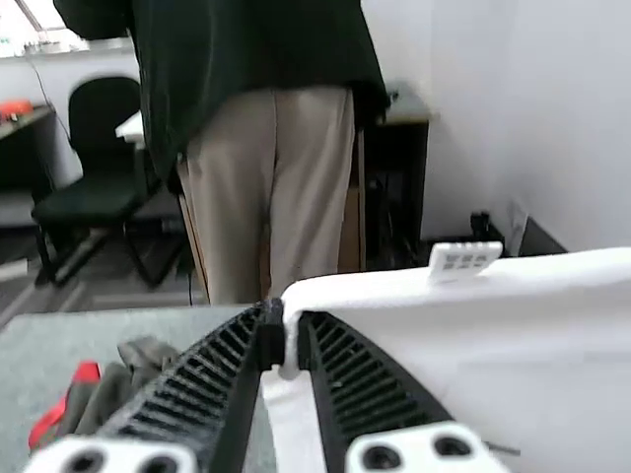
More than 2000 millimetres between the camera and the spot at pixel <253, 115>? No.
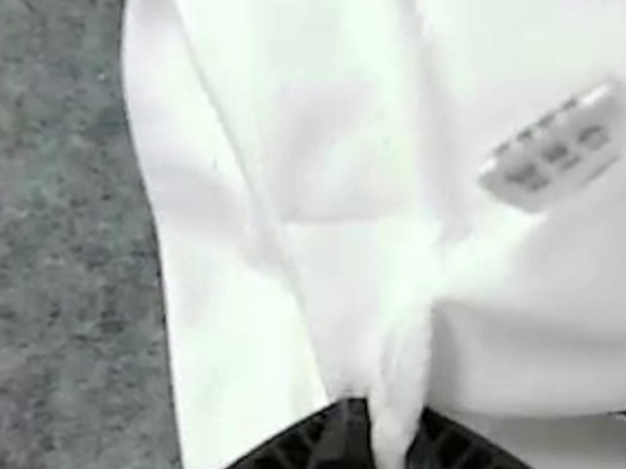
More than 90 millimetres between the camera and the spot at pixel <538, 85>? Yes.
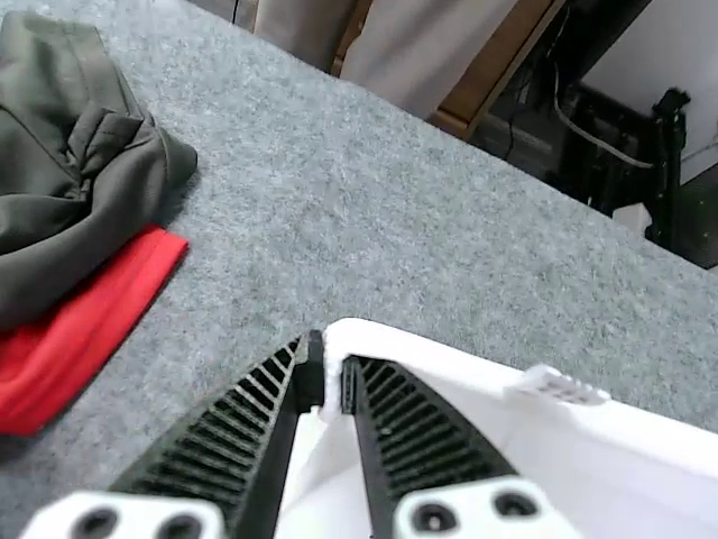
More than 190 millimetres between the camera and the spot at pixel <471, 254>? Yes.
